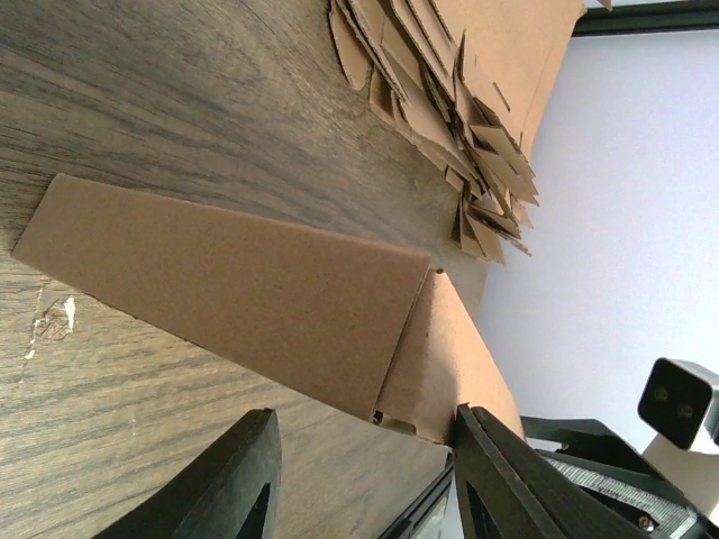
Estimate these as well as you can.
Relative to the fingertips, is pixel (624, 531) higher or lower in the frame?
lower
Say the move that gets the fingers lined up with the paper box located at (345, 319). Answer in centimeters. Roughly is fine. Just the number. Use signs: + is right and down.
[0, -3]
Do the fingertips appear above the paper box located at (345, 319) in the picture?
no
